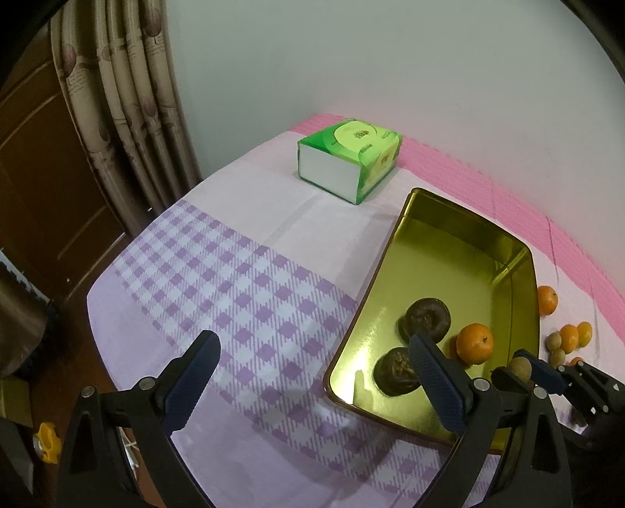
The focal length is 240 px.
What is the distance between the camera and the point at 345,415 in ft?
0.517

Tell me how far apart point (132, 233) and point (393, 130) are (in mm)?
1040

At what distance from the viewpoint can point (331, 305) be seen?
20.8 centimetres

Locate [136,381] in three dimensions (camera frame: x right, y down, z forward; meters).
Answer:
(-0.161, 0.107, 0.155)

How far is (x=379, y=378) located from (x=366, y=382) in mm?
13

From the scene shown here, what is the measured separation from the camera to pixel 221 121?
2.213ft

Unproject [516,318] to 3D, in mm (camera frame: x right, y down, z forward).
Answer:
(226, 60, 190)

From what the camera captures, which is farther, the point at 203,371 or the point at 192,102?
the point at 192,102

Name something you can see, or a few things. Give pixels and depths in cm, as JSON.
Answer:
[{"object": "checked tablecloth", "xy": [242, 281], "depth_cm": 22.1}, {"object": "gold tray", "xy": [449, 250], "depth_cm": 25.1}]

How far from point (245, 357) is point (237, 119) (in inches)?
28.60

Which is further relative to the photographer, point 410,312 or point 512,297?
point 512,297

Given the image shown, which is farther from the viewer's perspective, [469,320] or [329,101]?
[329,101]

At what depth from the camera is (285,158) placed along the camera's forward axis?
0.349 meters

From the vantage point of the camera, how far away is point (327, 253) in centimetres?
24.2

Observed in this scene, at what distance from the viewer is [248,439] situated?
0.468ft

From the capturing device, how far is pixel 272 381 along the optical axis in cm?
17.0

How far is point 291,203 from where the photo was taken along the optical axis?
0.286m

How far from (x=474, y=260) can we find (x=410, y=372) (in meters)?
0.174
